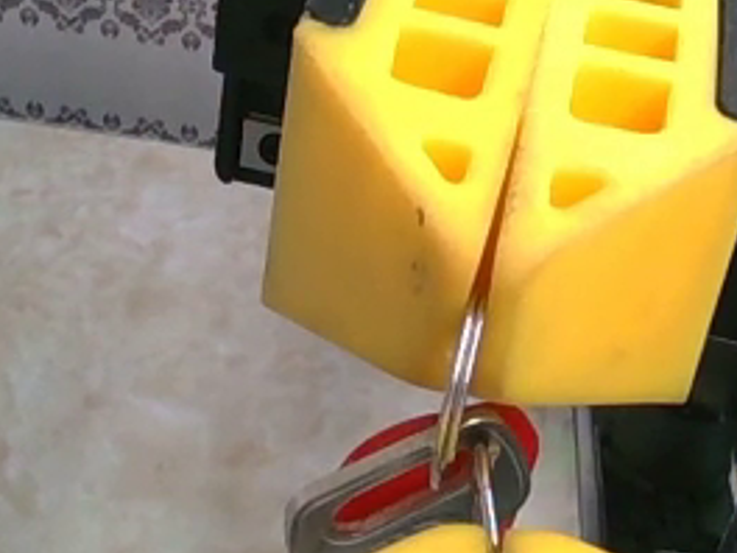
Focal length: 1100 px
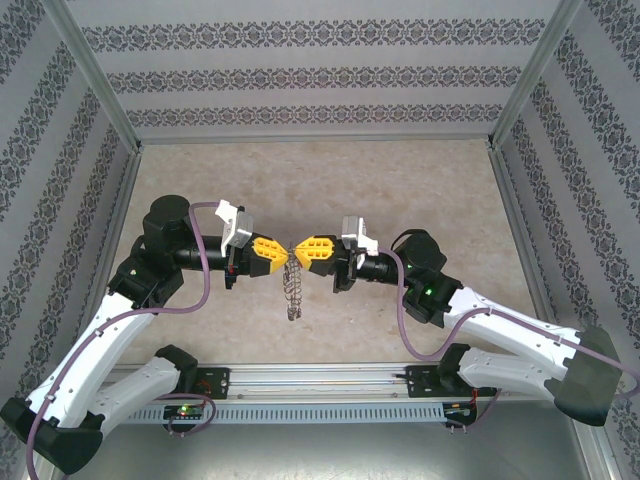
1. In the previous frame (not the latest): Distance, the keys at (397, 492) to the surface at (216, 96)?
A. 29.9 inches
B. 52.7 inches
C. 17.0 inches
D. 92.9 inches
A
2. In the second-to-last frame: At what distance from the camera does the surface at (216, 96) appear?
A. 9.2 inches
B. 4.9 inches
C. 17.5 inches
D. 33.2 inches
D
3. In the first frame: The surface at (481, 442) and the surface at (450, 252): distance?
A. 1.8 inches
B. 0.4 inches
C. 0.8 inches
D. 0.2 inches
C
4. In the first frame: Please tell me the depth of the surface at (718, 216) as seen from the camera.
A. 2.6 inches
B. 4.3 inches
B
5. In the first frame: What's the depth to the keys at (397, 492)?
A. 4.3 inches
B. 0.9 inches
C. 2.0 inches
A
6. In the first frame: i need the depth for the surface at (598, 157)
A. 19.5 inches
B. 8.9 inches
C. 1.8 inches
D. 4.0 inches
D
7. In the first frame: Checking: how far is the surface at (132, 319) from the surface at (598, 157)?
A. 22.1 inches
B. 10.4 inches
A
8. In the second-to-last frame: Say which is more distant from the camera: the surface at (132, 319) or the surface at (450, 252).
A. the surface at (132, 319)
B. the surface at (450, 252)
A
